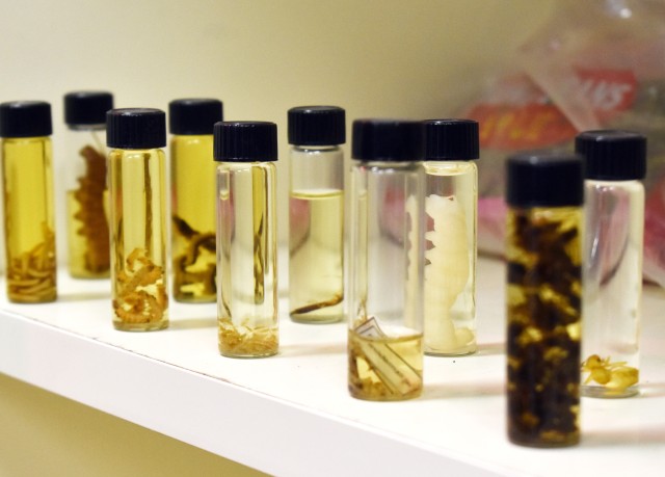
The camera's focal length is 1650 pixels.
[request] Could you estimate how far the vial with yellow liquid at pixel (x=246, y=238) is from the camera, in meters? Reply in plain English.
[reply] The camera sees the vial with yellow liquid at pixel (x=246, y=238) at a depth of 0.479 meters.
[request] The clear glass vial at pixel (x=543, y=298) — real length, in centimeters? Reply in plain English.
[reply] The longest side of the clear glass vial at pixel (x=543, y=298) is approximately 7.0 centimeters.
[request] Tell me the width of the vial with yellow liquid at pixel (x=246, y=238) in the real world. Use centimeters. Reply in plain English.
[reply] Measured across, the vial with yellow liquid at pixel (x=246, y=238) comes to 1.7 centimeters.
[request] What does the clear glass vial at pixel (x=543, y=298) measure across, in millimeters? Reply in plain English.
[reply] The physical width of the clear glass vial at pixel (x=543, y=298) comes out to 18 millimeters.
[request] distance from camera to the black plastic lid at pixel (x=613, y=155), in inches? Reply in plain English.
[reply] Seen from the camera, the black plastic lid at pixel (x=613, y=155) lies at a depth of 17.0 inches.
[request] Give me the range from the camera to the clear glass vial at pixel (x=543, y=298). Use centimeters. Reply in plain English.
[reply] Relative to the camera, the clear glass vial at pixel (x=543, y=298) sits at a depth of 39.6 centimeters.
